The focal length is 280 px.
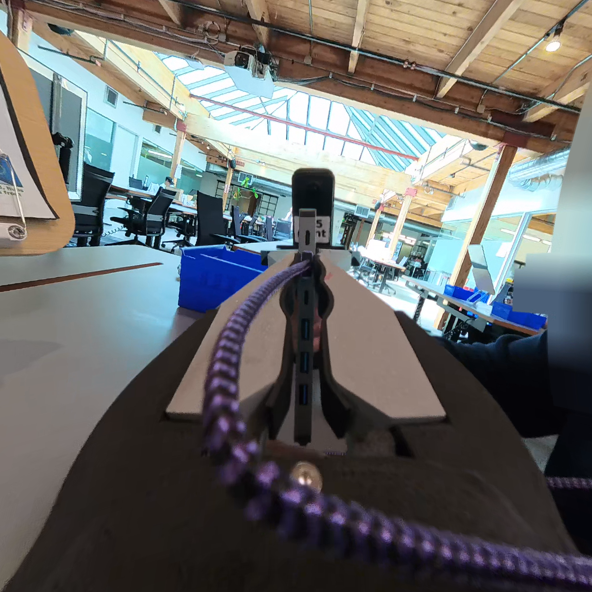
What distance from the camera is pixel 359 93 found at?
388.8cm

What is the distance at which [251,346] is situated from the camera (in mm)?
83

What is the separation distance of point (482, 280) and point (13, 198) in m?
3.08

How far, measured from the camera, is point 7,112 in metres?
0.28

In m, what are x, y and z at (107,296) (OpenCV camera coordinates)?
(-0.304, -0.002, 0.476)

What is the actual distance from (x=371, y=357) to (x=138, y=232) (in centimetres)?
428.2

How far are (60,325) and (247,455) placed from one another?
1.328ft

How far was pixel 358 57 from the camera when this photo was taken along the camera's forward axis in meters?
3.71

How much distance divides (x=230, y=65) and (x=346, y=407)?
438.6cm

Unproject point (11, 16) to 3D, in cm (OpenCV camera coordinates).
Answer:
(-408.5, -404.0, 409.8)

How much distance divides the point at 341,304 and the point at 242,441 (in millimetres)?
53

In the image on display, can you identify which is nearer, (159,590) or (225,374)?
(159,590)

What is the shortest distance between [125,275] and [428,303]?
5007 mm

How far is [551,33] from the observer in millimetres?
2480

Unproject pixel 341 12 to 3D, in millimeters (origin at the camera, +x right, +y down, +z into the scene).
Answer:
(541, -3291, 3110)

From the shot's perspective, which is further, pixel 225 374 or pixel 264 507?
pixel 225 374

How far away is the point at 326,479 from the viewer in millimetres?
52

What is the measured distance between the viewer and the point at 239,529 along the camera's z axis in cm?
4.6

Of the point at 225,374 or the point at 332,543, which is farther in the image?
the point at 225,374

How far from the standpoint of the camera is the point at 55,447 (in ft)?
0.68

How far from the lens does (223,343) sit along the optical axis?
7.6cm
